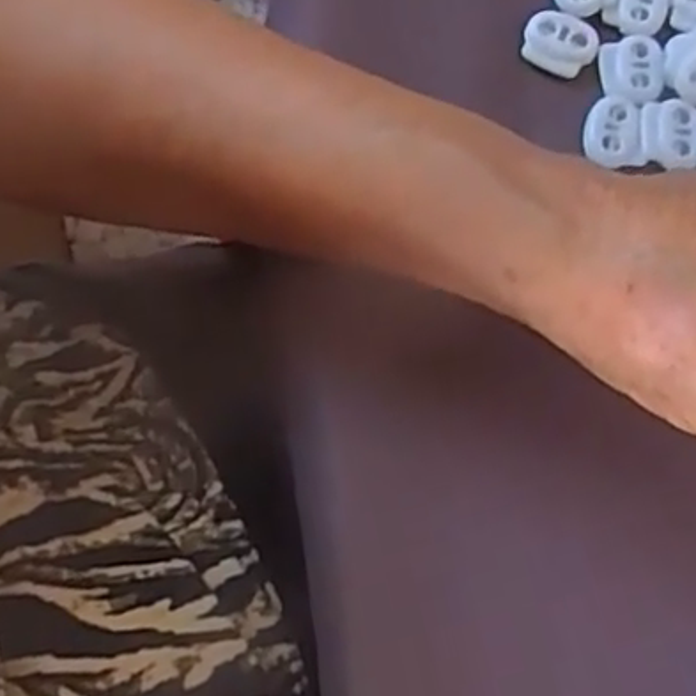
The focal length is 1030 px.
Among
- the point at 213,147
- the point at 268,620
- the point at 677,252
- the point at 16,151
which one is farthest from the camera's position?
the point at 268,620

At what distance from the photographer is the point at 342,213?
0.228m

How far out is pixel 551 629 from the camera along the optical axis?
0.273m

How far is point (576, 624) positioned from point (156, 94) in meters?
0.170

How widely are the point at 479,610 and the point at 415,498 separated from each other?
0.033 m

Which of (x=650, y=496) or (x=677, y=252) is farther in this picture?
(x=650, y=496)

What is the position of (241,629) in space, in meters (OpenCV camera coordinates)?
(-0.027, 0.073, 0.282)

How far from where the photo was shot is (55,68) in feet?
0.817

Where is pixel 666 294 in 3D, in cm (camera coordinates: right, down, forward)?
(5.9, -1.0, 18.8)

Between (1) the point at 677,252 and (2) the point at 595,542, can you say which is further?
(2) the point at 595,542

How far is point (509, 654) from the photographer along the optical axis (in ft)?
0.894

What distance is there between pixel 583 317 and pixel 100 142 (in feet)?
0.413

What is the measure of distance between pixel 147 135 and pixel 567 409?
131 mm

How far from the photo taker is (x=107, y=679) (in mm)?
257

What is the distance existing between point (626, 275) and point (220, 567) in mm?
151

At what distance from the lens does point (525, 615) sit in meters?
0.275

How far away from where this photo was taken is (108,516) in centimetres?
28.2

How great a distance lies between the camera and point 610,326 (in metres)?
0.194

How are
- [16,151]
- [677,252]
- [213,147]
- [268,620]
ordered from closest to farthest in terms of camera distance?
[677,252] → [213,147] → [16,151] → [268,620]

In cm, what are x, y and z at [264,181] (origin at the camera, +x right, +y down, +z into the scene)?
(-1.9, -3.8, 23.2)

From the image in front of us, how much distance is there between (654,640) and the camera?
26.9 centimetres

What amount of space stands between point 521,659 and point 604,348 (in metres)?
0.109

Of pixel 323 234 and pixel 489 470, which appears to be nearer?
pixel 323 234
